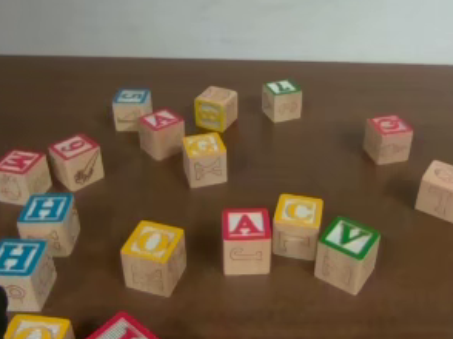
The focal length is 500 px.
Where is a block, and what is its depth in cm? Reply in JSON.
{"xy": [153, 250], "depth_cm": 29.9}
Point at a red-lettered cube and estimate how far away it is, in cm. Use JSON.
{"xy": [20, 171], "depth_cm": 36.6}
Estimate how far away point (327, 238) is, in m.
0.31
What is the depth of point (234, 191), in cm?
39.9
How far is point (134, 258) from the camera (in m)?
0.30
